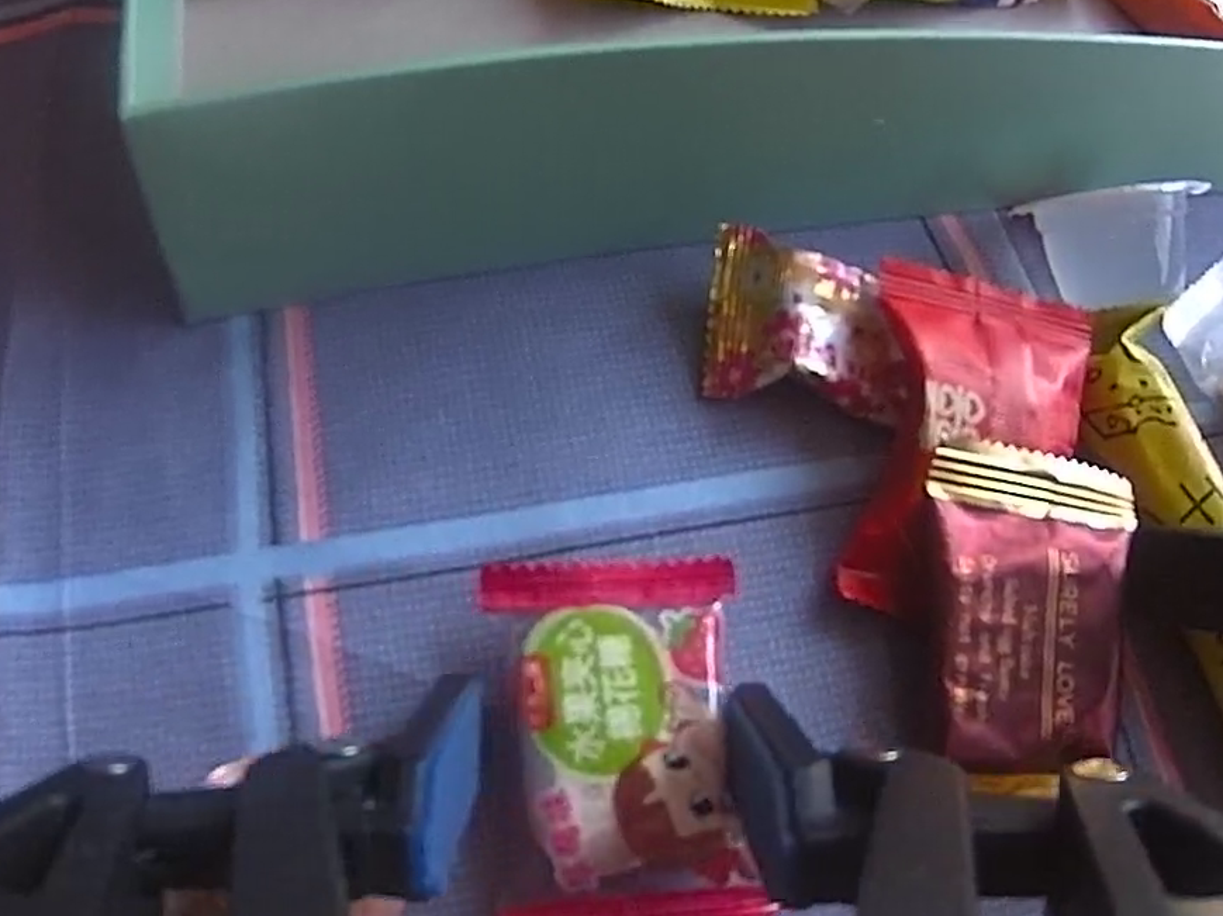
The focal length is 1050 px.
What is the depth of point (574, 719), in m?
0.143
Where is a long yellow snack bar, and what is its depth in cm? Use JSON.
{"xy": [1137, 428], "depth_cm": 19.3}
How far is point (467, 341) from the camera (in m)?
0.204
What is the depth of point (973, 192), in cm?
23.2
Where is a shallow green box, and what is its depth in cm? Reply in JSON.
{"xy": [317, 135], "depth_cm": 16.5}
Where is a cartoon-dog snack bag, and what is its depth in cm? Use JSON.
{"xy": [622, 643], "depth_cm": 14.9}
